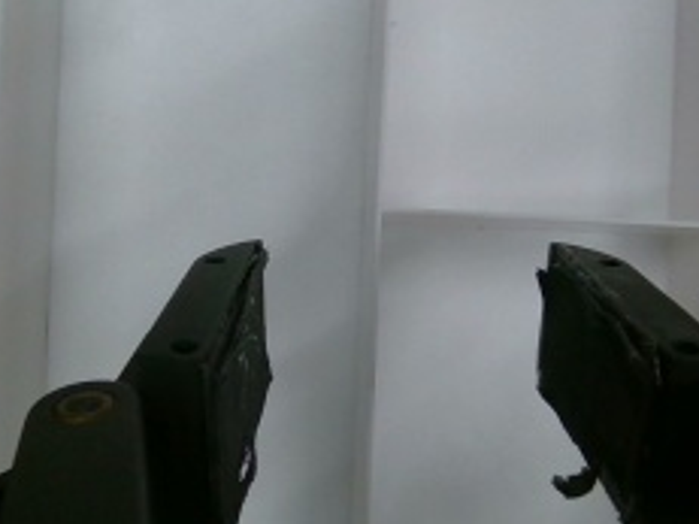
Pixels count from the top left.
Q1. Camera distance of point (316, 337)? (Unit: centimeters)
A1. about 15.8 cm

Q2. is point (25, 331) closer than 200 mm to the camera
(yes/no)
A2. yes

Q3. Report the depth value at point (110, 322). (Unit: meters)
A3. about 0.155 m

